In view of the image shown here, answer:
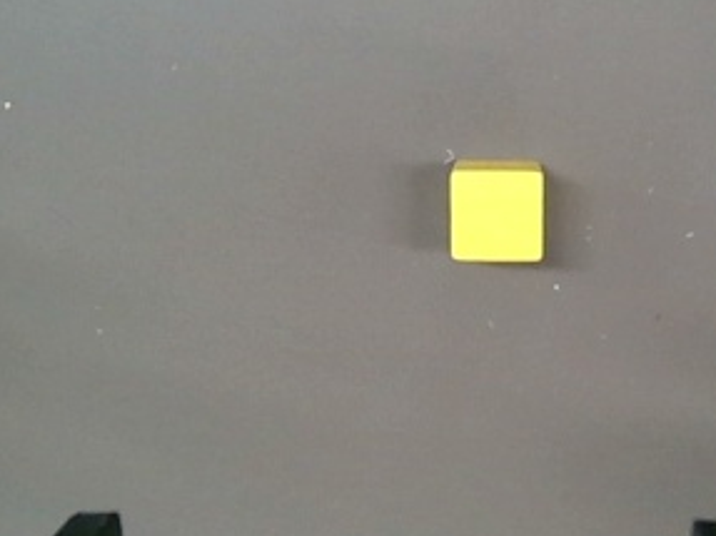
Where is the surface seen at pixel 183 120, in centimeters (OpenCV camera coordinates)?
(-10.2, -8.8, 58.4)

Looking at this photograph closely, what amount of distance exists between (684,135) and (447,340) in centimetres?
18.6

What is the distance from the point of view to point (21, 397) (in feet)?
2.115

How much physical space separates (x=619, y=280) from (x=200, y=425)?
0.275 metres

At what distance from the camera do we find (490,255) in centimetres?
52.0

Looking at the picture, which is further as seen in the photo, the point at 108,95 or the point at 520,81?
the point at 108,95

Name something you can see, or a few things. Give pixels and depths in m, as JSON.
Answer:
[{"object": "block", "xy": [495, 213], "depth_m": 0.514}]

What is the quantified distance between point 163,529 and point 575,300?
0.991 ft

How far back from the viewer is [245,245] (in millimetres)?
595

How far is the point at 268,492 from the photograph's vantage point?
0.631m

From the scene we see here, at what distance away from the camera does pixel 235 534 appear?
0.642 metres

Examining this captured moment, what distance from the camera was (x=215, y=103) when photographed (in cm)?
57.8

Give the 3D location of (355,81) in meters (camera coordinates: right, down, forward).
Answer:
(-0.001, -0.109, 0.560)

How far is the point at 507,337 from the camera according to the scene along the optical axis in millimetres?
580

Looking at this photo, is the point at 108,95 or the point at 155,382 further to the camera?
the point at 155,382

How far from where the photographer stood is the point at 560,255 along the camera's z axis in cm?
56.3

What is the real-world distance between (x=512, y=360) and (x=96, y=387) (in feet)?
0.856

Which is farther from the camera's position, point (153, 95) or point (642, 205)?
point (153, 95)
